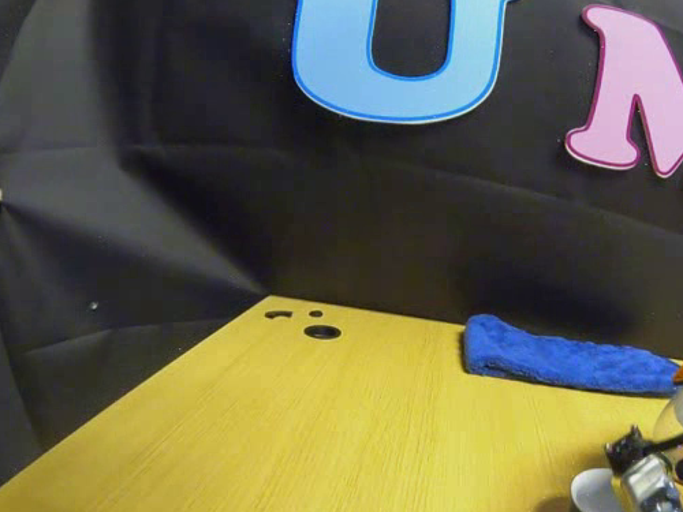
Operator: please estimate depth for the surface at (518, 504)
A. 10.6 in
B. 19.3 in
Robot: A. 10.6 in
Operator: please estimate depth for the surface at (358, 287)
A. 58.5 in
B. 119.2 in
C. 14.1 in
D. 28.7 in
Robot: D. 28.7 in
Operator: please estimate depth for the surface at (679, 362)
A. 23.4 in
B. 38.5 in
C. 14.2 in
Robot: A. 23.4 in
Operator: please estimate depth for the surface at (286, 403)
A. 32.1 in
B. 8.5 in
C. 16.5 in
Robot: C. 16.5 in
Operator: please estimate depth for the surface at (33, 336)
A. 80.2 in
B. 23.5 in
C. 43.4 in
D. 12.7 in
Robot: B. 23.5 in
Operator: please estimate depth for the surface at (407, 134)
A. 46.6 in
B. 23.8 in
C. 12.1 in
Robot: B. 23.8 in
